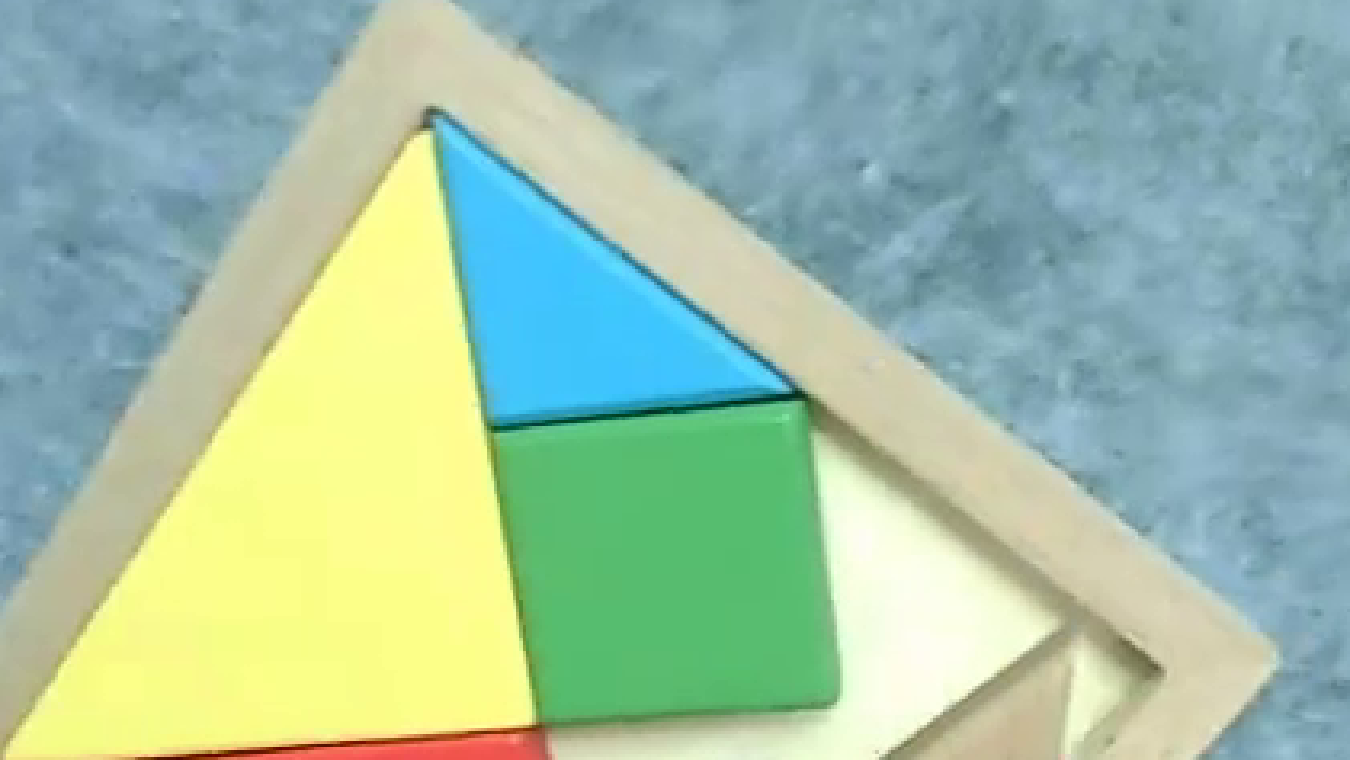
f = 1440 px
1. Before I do anything, I need to know how wide the green square at pixel (x=668, y=556) is.
(1) 14.9 centimetres
(2) 7.3 centimetres
(3) 3.6 centimetres
(4) 1.8 centimetres
3
